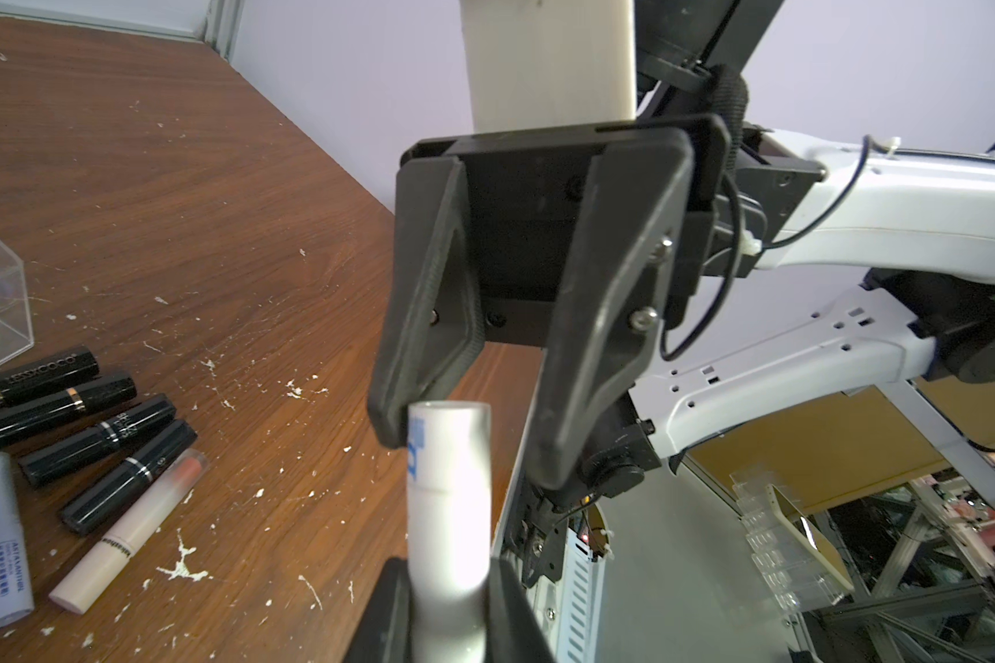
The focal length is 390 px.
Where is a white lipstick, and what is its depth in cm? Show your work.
Position in the image: (446, 468)
Edge pixels: (407, 531), (490, 531)
Apparent size = 490 - 407 = 83 px
Real size: about 1.8 cm
Depth = focal length * real size / apparent size = 390 * 1.8 / 83 = 8.5 cm
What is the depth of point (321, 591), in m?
0.271
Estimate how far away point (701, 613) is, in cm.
48.5
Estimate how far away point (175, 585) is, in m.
0.231
